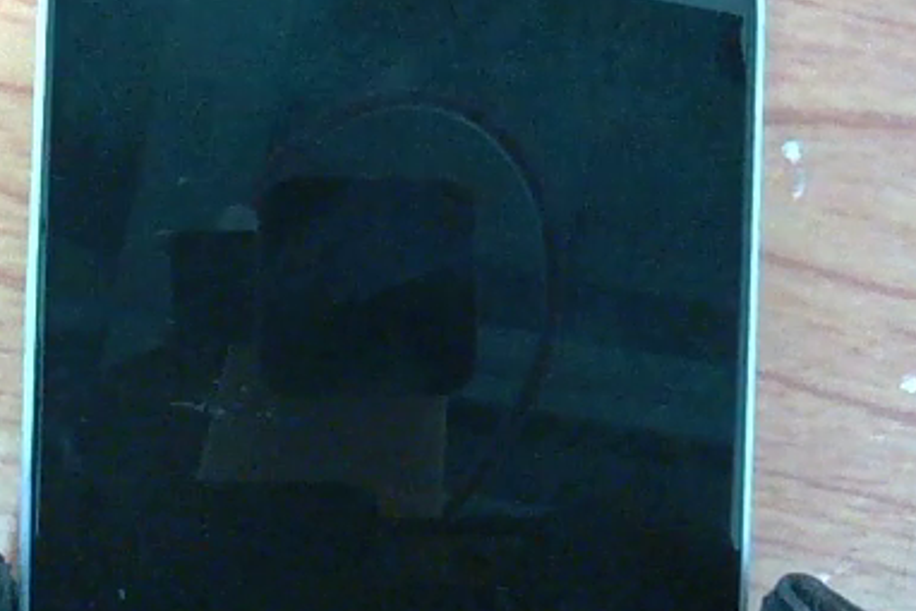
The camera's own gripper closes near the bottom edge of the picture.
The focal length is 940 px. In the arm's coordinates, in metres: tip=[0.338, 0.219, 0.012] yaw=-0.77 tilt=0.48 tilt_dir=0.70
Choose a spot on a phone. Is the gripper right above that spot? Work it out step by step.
Phone: pixel (389, 389)
Going straight down, the gripper lands at: (394, 602)
Offset right in the image ~ 0.000 m
Offset up in the image ~ 0.022 m
Image right, in the arm's axes = (cos(yaw), sin(yaw)) = (cos(-0.77), sin(-0.77)) = (0.718, -0.696)
Image up, in the arm's axes = (-sin(yaw), cos(yaw)) = (0.696, 0.718)
Move = offset right * image right + offset up * image up = 0.000 * (0.718, -0.696) + 0.022 * (0.696, 0.718) = (0.015, 0.016) m
Goal = tip + move = (0.338, 0.219) + (0.015, 0.016) = (0.353, 0.235) m
Length of the move = sqrt(0.015**2 + 0.016**2) = 0.022 m
Lined up (within 0.02 m)? 0.022 >= 0.02, so no
